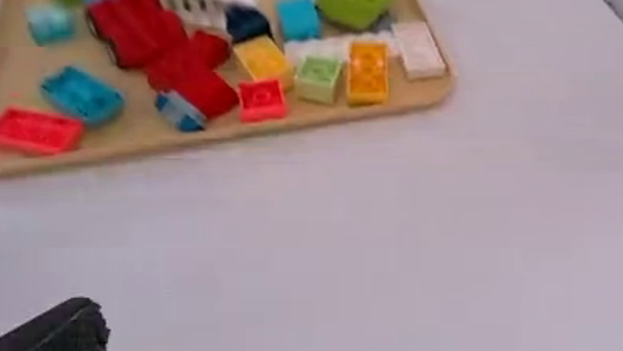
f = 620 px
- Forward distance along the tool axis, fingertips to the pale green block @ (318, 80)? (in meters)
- 0.373 m
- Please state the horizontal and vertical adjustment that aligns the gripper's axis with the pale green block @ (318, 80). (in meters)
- left by 0.065 m, then down by 0.122 m
